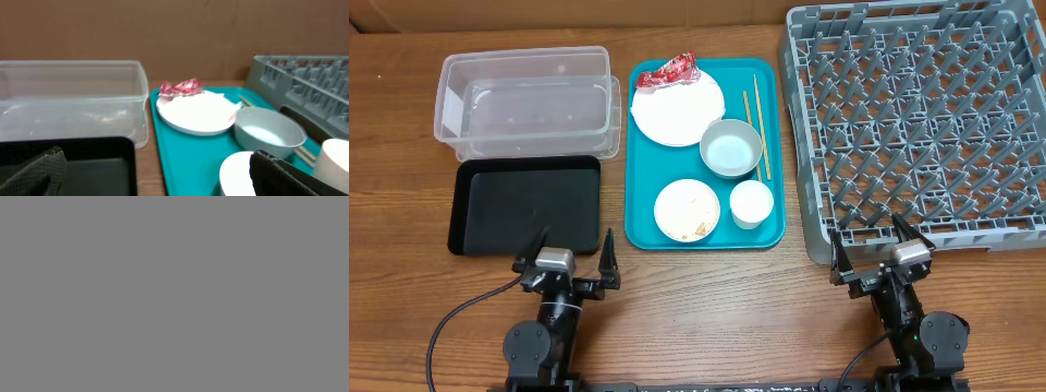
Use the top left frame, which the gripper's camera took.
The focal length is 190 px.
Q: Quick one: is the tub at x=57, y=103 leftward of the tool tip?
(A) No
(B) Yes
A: (B)
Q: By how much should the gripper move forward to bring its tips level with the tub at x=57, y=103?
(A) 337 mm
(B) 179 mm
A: (B)
